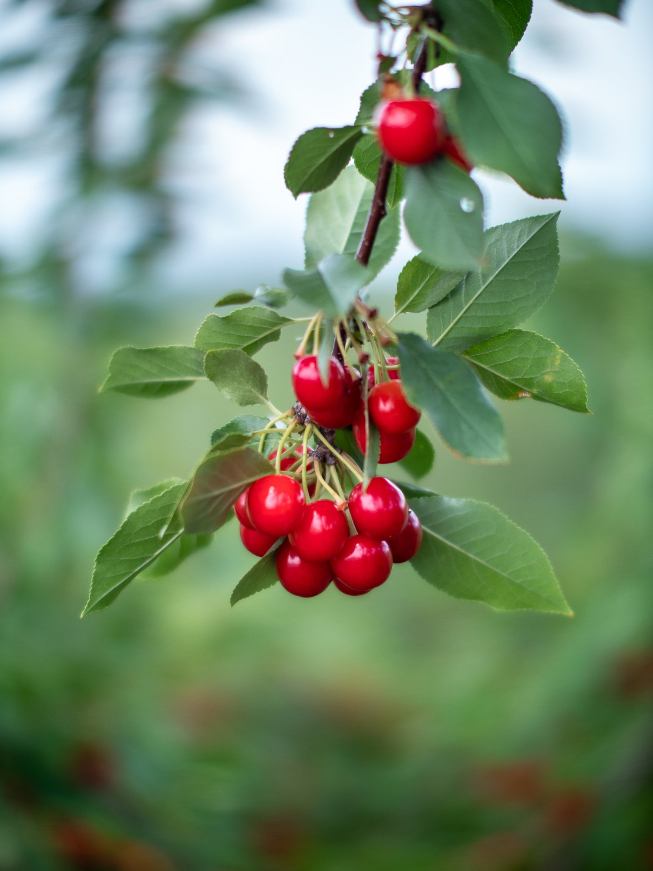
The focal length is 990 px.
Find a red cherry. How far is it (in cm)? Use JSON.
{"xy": [412, 130], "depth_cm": 27.1}
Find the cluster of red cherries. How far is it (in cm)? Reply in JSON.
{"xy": [328, 521], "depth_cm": 32.1}
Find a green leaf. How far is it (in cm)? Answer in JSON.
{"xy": [483, 556], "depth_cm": 34.8}
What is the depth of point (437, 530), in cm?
36.0
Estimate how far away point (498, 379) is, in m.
0.34
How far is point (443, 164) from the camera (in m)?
0.28
